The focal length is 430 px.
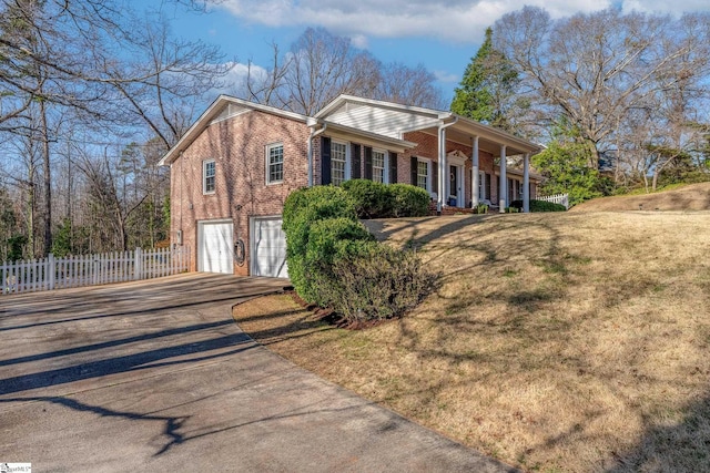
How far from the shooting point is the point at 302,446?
345 cm

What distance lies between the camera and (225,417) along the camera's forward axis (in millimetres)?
4047

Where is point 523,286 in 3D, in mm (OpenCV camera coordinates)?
(2471, 734, 6332)

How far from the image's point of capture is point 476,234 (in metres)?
9.33

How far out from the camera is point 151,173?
3325cm

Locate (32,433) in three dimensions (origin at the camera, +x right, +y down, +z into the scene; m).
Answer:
(-2.79, 1.71, 3.73)

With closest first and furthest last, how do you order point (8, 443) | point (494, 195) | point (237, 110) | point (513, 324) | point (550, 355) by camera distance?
point (8, 443)
point (550, 355)
point (513, 324)
point (237, 110)
point (494, 195)

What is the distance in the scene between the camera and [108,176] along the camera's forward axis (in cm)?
3002

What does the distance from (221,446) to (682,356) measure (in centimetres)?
421

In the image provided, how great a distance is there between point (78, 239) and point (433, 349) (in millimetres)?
30542

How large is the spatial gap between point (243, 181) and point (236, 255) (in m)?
2.65

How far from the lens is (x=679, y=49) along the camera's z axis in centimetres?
2730

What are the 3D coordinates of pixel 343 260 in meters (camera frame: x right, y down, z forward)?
(-0.20, 0.41, 7.22)

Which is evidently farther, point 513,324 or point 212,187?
point 212,187

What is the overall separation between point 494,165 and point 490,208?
3906mm

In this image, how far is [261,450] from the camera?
341 centimetres

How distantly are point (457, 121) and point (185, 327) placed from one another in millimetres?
11746

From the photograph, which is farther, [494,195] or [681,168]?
[681,168]

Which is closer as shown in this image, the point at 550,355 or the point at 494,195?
the point at 550,355

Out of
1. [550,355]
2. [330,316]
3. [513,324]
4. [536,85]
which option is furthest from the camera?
[536,85]

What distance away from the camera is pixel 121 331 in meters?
7.23

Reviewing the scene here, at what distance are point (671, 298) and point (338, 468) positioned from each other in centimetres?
442

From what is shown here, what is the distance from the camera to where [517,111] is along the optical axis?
3438cm
